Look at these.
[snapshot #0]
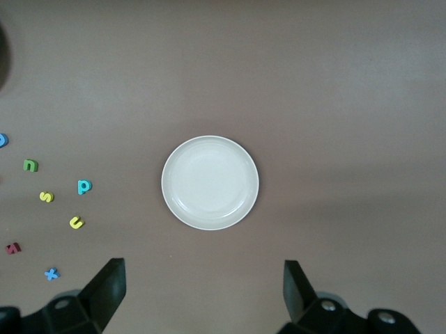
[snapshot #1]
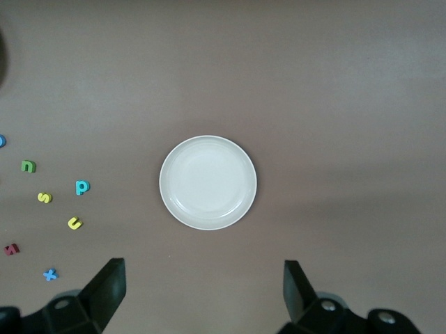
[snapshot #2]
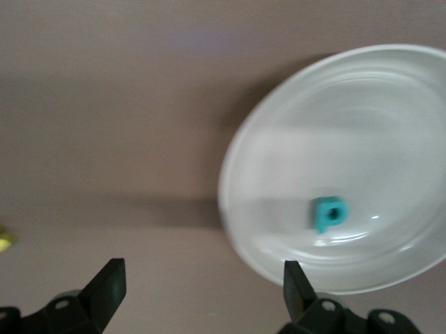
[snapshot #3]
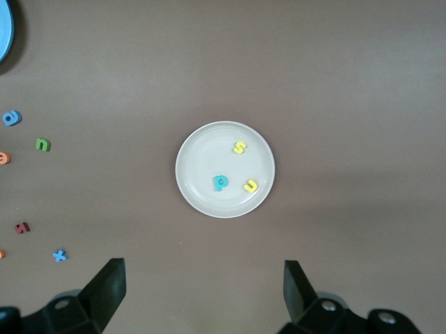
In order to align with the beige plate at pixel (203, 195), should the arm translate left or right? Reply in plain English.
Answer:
With the gripper as reference, the beige plate at pixel (203, 195) sits to the left.
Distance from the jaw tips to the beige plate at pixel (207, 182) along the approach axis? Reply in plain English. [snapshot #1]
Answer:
Counting only the direction the gripper points, the beige plate at pixel (207, 182) is ahead of the jaw tips by 0.406 metres.
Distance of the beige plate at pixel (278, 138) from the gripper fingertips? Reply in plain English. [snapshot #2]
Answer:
The gap between the jaw tips and the beige plate at pixel (278, 138) is about 0.099 metres.
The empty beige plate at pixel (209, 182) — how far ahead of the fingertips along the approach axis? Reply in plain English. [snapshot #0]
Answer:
The approach-axis offset between the TCP and the empty beige plate at pixel (209, 182) is 0.406 metres.
